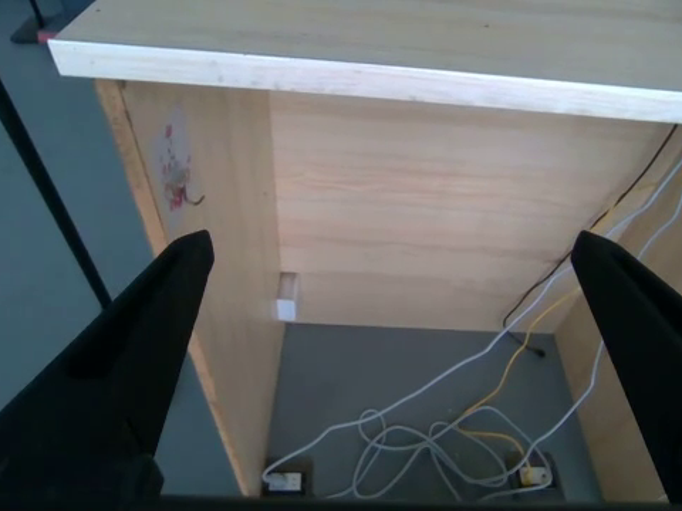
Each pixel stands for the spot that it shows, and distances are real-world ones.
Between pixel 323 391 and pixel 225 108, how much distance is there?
2.593 feet

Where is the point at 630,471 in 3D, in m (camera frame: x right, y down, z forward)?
(0.588, 0.440, 0.949)

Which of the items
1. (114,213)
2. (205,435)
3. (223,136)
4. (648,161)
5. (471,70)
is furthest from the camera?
(114,213)

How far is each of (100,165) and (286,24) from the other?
148.3 centimetres

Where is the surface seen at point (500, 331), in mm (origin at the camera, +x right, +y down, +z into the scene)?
(425, 203, 1255)

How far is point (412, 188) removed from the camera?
92.2 centimetres

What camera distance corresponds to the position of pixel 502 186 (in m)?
0.92

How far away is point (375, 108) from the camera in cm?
80.9

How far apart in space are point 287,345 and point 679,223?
0.87 m

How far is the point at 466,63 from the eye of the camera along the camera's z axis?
0.24m

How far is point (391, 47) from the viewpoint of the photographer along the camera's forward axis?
0.818 feet

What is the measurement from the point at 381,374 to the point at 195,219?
846 mm

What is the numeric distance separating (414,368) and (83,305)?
0.86 meters

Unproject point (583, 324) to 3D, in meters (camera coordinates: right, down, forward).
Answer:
(0.583, 0.167, 1.131)

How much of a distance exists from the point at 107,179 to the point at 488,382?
4.107 ft

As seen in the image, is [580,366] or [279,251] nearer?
[279,251]

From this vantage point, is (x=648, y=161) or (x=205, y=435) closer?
(x=648, y=161)

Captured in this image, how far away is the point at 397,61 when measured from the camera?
0.768ft

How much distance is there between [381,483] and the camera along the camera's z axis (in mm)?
1019

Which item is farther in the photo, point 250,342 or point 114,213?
point 114,213

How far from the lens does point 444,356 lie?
1209 millimetres

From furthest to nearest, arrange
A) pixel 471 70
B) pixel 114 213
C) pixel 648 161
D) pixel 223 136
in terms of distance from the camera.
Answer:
1. pixel 114 213
2. pixel 648 161
3. pixel 223 136
4. pixel 471 70

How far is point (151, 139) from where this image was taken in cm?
32.7
